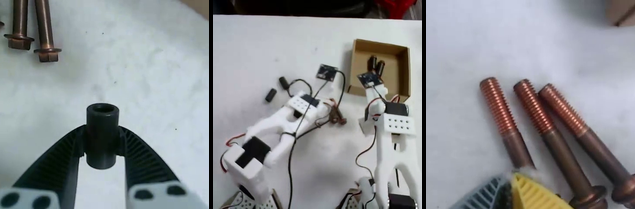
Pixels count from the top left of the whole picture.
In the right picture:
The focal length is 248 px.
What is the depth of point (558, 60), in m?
0.13
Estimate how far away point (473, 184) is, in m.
0.13
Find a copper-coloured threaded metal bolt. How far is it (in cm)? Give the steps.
Pixel: (502, 124)
Edge pixels: (486, 78), (524, 166)
Size in the image = √((524 − 486)² + (166 − 78)²) = 96 px
Actual size ≈ 4.6 cm
Depth = focal length × actual size / size in the image = 248 × 4.6 / 96 = 11.9 cm
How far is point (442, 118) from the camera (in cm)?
12.6
